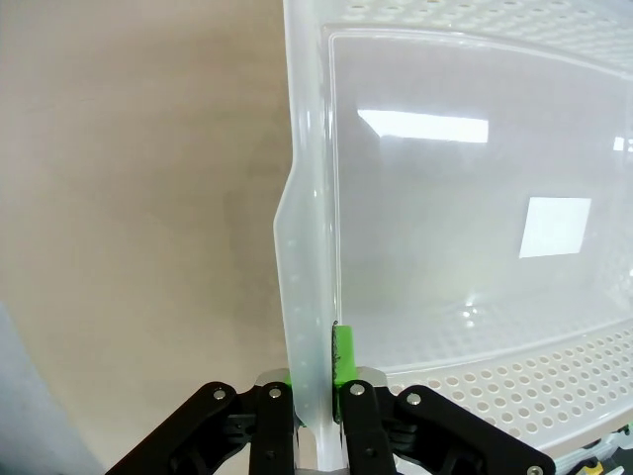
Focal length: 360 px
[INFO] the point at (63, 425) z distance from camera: 24 cm
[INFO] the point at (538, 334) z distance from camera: 22 cm
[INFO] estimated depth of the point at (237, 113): 15 cm
